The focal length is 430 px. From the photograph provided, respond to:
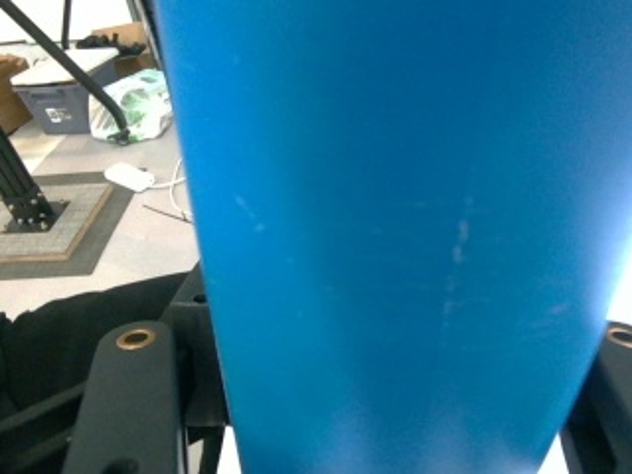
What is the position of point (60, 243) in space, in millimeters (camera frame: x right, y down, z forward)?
(-853, 23, 1424)

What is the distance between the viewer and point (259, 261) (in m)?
0.047

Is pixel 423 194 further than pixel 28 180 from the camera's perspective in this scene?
No

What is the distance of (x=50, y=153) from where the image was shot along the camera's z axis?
192.2 cm

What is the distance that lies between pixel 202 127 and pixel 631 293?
343 millimetres

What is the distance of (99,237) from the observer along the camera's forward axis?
56.54 inches

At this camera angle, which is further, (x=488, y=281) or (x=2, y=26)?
(x=2, y=26)

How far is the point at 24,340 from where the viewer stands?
0.367 m

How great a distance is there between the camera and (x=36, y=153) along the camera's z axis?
6.336ft

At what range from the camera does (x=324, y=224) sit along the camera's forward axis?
4.3 centimetres

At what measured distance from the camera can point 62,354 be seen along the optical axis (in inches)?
14.44

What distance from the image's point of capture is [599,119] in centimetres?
3.6

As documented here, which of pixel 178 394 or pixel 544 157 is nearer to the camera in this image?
pixel 544 157

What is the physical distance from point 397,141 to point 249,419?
0.162 ft

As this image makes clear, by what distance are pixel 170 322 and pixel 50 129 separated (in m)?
2.387

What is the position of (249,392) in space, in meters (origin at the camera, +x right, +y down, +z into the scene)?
(-0.010, 0.022, 0.062)

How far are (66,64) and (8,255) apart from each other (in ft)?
2.633

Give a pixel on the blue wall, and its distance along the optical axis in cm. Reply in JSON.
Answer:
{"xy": [409, 198], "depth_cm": 4.0}
